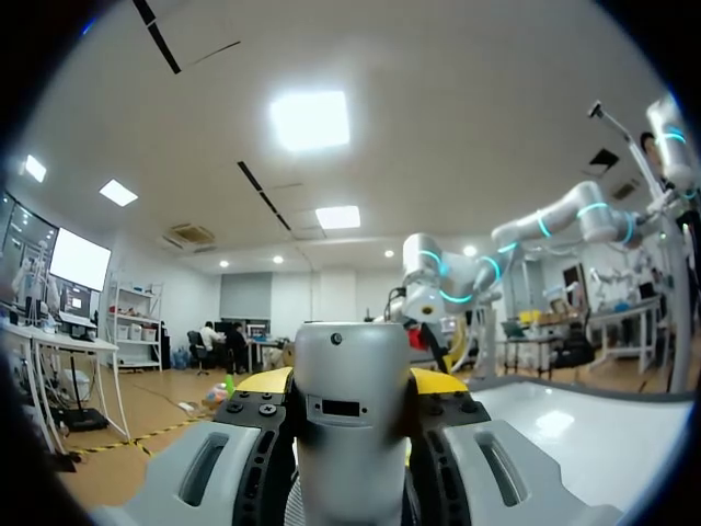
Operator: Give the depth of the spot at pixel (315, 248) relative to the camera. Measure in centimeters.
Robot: 432.0
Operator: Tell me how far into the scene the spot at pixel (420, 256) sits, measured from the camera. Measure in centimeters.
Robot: 56.6
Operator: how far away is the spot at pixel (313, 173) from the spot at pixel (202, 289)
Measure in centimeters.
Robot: 446.7
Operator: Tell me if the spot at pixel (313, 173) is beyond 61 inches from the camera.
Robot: yes
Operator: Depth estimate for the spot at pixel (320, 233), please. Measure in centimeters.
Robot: 395.8
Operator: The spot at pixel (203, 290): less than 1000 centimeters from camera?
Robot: yes
